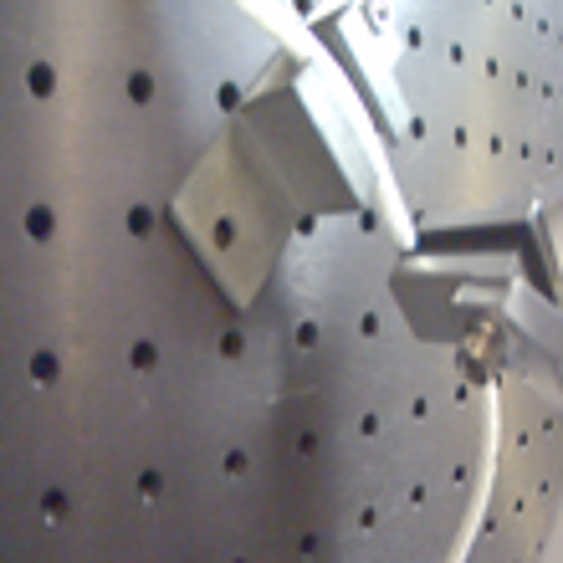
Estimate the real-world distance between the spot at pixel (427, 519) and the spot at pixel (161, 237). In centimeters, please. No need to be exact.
That's roughly 13 cm.
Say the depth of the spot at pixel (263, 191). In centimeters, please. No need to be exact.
I'd say 14 cm.
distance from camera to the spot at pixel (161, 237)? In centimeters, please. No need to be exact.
13 cm from the camera.
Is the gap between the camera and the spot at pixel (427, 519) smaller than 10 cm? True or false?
False
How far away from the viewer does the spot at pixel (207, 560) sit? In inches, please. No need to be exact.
Around 5 in.
